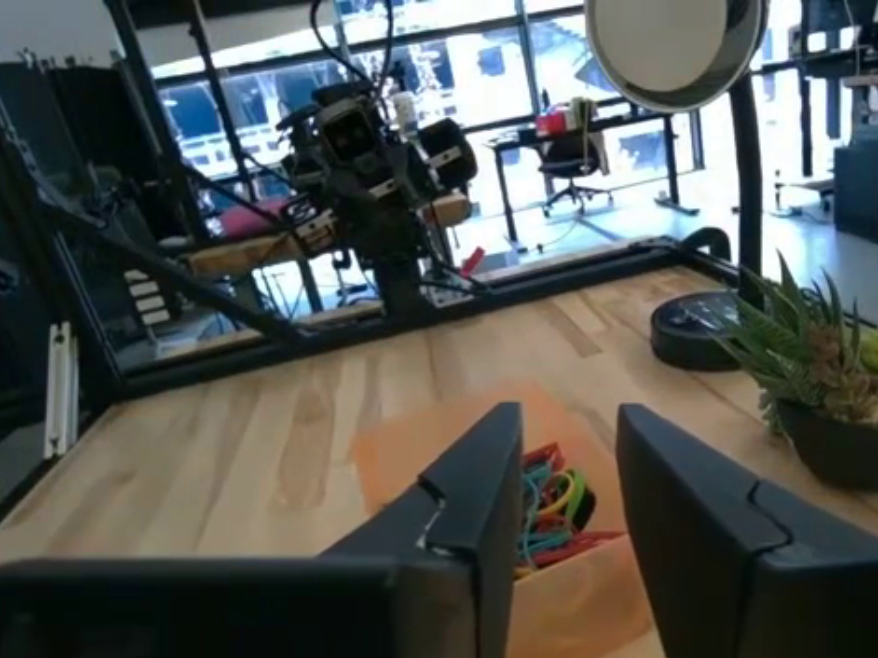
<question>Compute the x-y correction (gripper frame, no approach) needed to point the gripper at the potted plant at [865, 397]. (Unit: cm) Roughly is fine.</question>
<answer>Move the gripper 18 cm to the right and 9 cm down.</answer>
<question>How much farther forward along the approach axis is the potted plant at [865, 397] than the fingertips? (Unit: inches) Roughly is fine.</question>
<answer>About 8 in along the axis.</answer>
